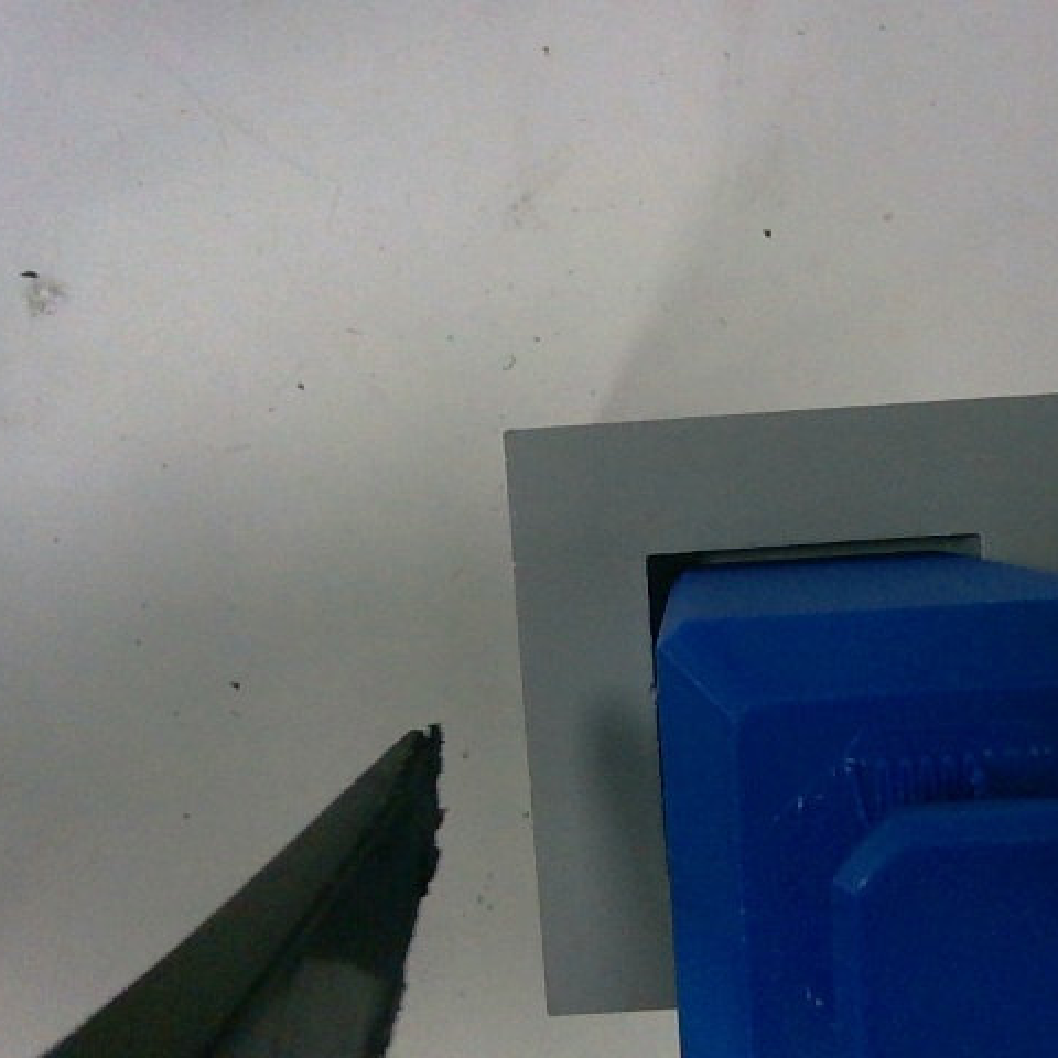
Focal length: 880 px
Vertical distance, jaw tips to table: 106mm.
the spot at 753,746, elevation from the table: 138mm.
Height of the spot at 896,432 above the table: 78mm.
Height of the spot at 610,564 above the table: 76mm.
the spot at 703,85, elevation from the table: 0mm.
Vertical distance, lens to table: 206mm.
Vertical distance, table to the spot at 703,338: 0mm.
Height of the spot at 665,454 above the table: 77mm.
